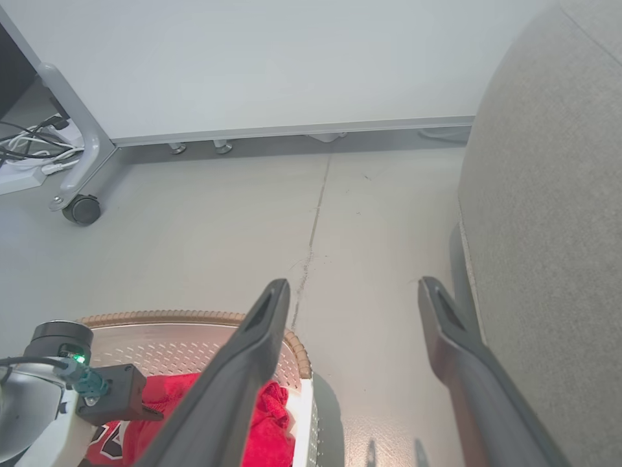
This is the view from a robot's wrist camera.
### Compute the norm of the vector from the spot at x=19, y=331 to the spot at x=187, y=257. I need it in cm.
27.6 cm.

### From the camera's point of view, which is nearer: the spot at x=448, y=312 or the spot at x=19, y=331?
The spot at x=448, y=312.

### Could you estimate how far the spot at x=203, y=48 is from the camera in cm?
54.4 cm.

